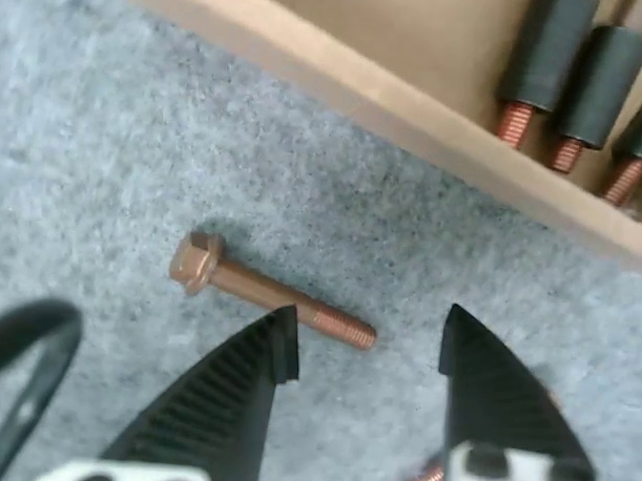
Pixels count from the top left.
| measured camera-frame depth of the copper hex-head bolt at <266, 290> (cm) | 15 |
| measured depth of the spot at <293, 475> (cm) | 19 |
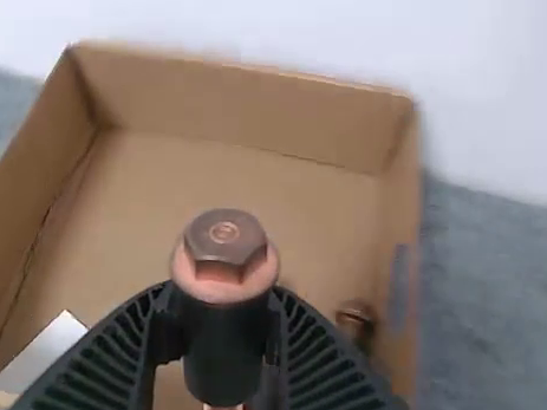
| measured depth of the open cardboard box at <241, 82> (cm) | 29 |
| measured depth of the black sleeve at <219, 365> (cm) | 12 |
